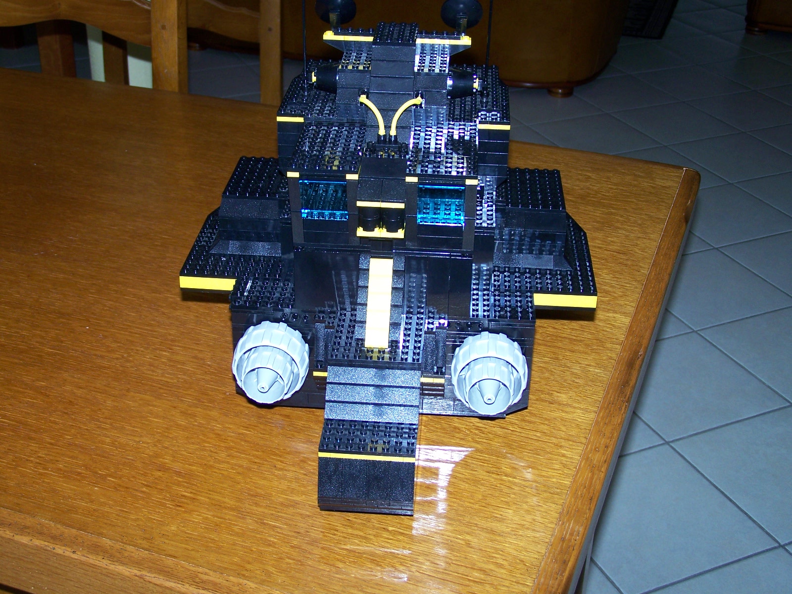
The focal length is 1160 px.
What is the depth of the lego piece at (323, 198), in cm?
79.4
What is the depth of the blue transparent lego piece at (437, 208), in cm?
79.0
